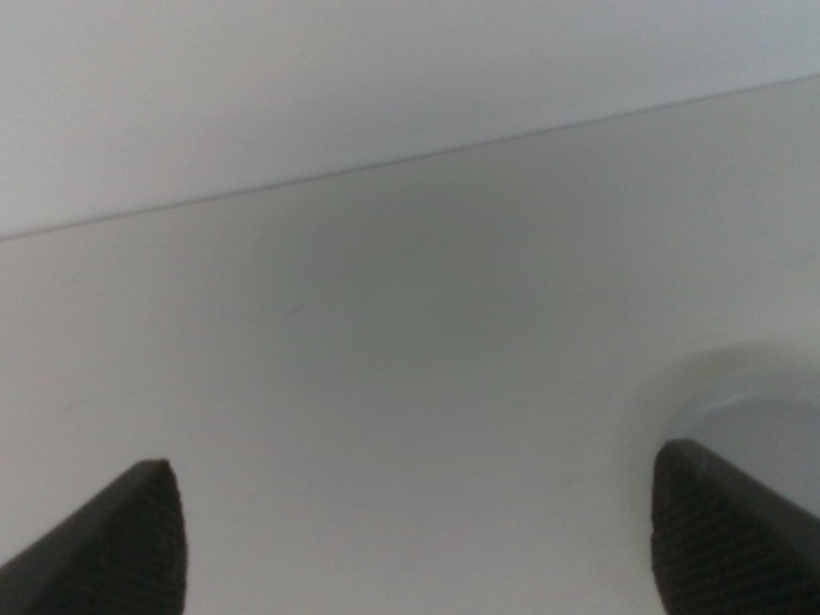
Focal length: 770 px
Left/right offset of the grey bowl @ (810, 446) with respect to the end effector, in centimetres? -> 25 right
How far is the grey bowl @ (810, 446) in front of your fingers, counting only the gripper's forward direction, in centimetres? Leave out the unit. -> 32
